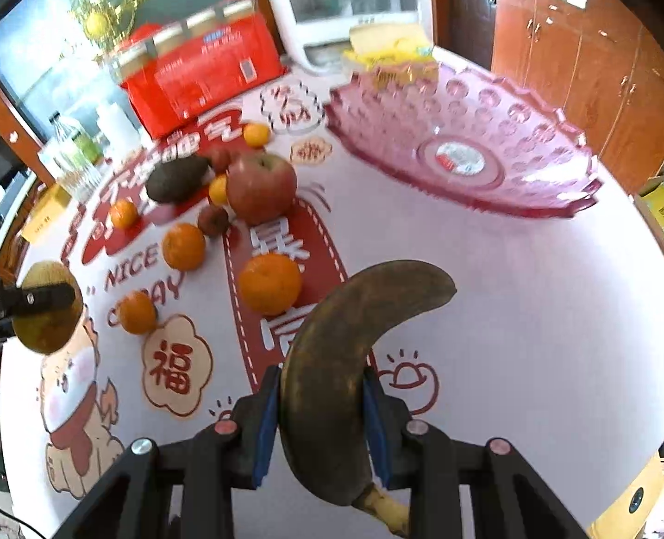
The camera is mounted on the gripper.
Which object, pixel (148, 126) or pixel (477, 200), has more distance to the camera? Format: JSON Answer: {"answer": "pixel (148, 126)"}
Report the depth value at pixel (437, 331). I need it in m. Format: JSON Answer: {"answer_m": 0.189}
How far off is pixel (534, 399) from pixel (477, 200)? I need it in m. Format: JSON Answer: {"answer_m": 0.145}
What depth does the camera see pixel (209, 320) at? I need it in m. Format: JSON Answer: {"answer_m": 0.220}
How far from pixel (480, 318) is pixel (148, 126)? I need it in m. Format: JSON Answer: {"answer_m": 0.578}
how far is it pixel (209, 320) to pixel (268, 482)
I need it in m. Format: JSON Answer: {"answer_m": 0.139}
